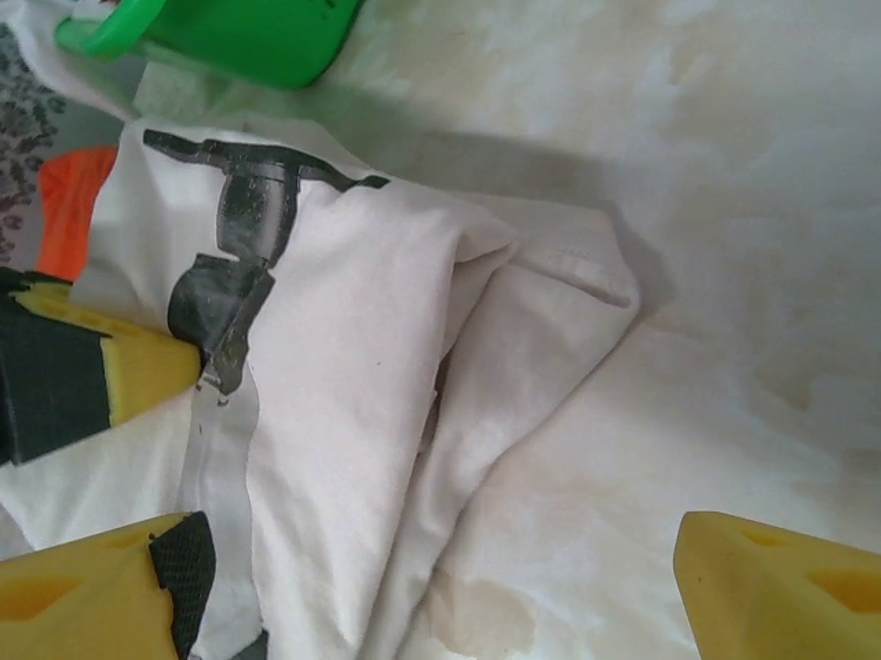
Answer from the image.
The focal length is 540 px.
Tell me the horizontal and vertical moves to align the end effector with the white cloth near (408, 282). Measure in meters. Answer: left: 0.009, up: 0.022
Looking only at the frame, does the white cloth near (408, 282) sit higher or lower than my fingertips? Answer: higher
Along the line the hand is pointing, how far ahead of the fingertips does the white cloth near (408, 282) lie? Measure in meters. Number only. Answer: 0.070
